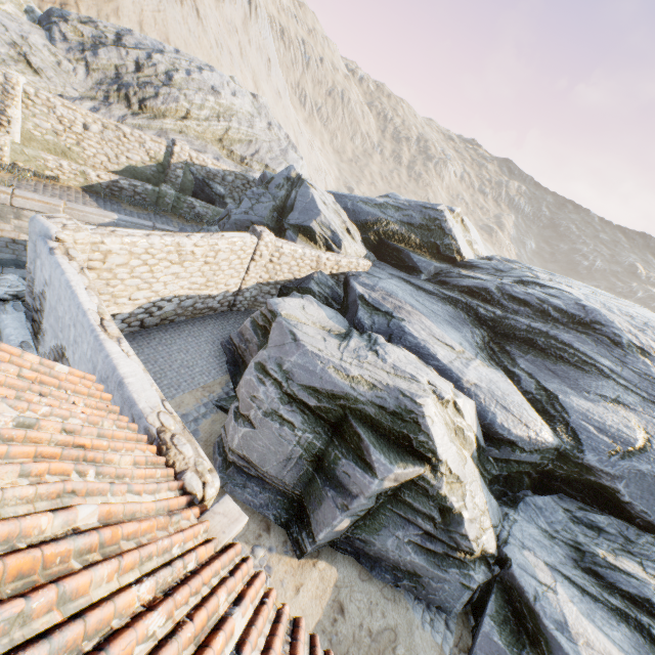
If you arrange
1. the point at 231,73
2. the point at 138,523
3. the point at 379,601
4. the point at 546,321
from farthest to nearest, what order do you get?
the point at 231,73
the point at 546,321
the point at 379,601
the point at 138,523

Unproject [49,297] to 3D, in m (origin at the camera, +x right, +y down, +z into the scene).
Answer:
(-5.07, -0.55, 5.97)

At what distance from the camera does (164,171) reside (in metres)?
16.3

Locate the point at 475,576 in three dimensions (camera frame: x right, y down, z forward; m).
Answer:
(3.13, 5.28, 6.94)

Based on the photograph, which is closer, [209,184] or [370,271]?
[370,271]

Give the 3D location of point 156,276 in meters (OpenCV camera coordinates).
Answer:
(-4.53, -1.34, 8.66)

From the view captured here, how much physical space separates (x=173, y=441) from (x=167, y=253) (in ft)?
19.6

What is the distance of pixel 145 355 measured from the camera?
8812 millimetres

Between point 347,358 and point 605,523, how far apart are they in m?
8.06

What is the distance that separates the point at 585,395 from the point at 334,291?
956 cm

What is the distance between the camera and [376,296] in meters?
12.5

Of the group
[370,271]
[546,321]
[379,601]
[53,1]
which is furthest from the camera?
[53,1]

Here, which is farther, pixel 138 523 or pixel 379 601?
pixel 379 601

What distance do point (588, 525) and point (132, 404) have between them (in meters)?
11.0

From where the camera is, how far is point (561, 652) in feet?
18.4

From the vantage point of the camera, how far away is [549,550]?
7.69m

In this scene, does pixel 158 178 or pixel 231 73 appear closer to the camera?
pixel 158 178

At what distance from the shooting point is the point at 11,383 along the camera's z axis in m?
2.75

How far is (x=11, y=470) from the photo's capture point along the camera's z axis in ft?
6.37

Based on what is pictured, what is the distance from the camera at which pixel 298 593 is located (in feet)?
20.0

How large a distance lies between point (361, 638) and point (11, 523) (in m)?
6.77

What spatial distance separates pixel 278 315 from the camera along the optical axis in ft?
29.6

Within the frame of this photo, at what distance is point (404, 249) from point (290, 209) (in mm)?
6406
